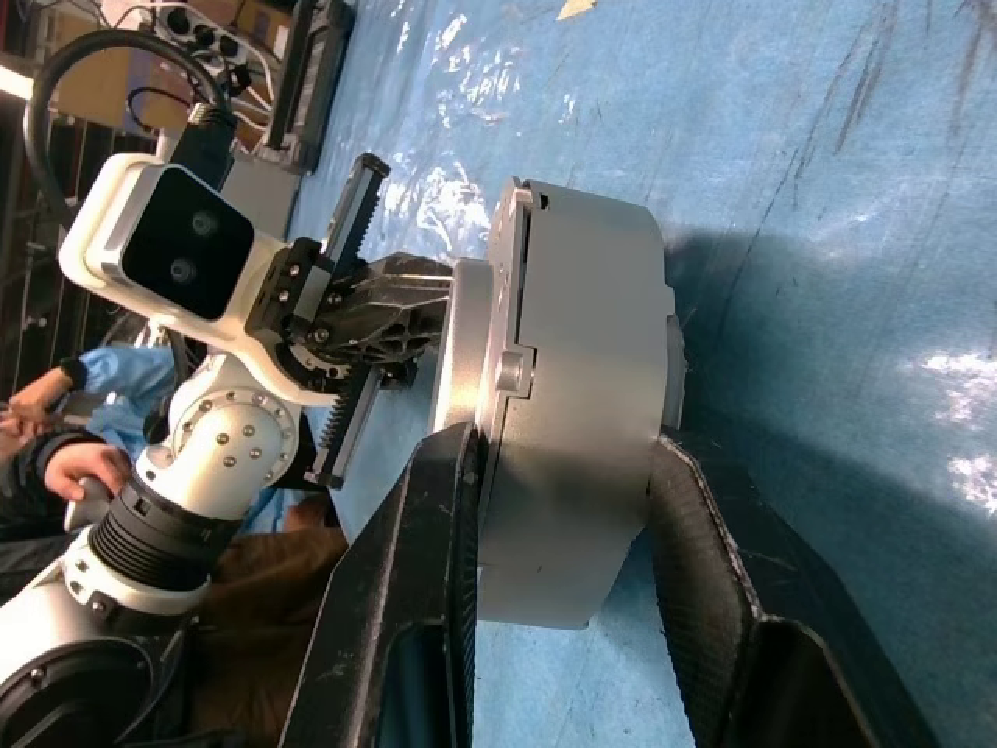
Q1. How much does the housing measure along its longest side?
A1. 7.7 centimetres

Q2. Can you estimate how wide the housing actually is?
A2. 3.1 centimetres

